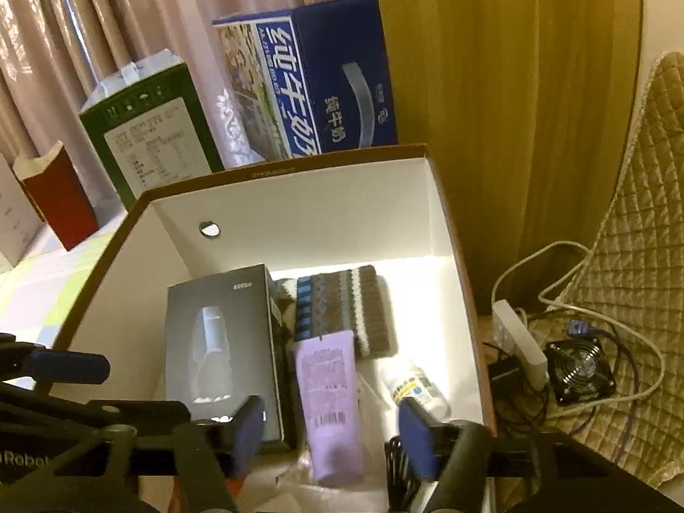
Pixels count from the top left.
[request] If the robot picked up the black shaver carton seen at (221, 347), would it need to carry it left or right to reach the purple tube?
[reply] Right.
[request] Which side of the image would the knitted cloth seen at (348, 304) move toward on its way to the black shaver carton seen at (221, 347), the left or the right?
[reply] Left.
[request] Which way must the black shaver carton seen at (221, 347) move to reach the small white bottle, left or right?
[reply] Right.
